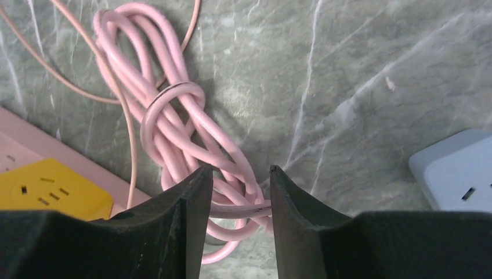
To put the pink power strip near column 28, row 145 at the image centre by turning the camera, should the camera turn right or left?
Left.
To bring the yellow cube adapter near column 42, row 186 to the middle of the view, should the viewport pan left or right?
Left.
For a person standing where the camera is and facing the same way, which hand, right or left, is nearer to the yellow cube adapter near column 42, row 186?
Left.
